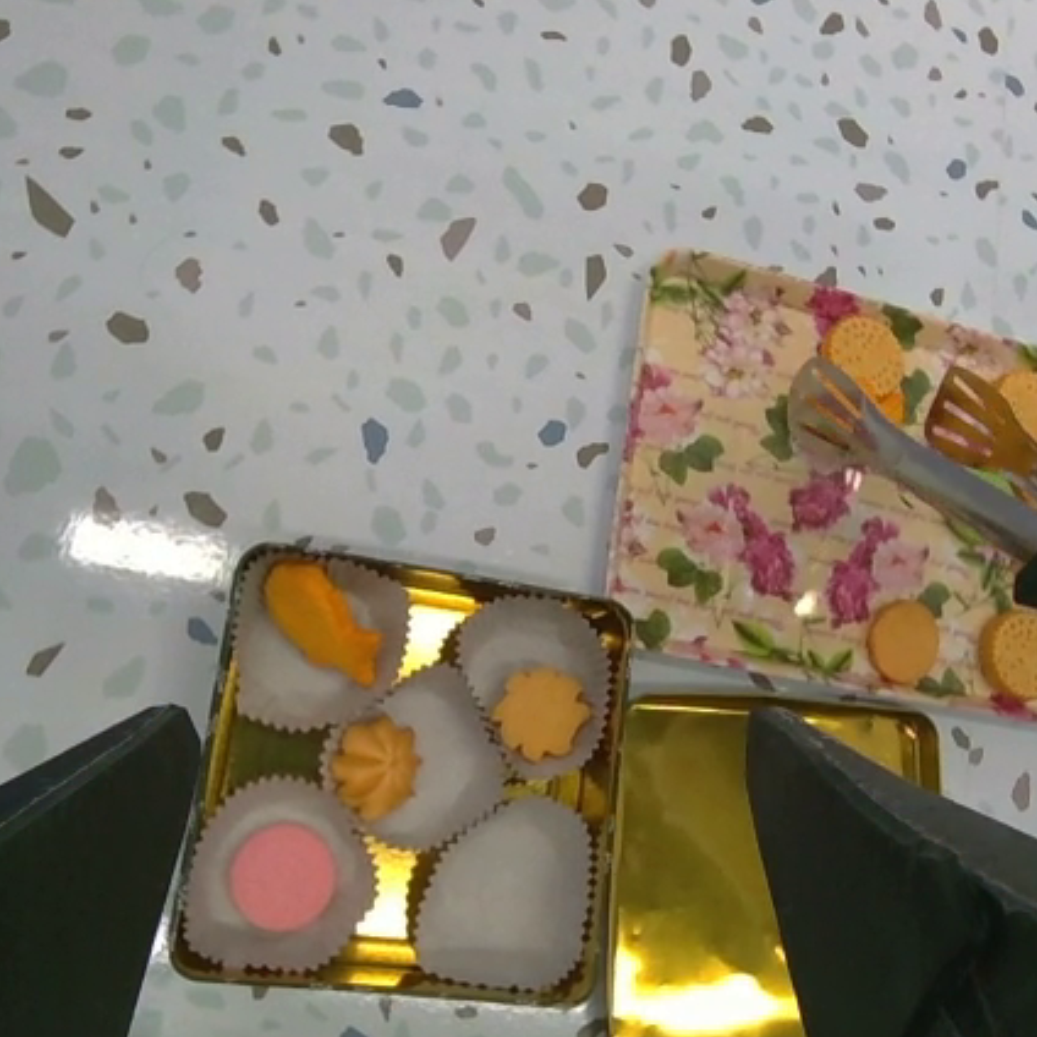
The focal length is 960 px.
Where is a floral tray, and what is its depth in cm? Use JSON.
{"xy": [756, 561], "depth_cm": 48.9}
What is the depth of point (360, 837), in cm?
39.6
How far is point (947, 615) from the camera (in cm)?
51.1
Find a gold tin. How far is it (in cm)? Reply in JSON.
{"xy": [703, 1006], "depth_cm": 44.7}
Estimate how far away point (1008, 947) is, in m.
0.072
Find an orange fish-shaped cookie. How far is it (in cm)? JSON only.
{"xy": [311, 610], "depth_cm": 40.2}
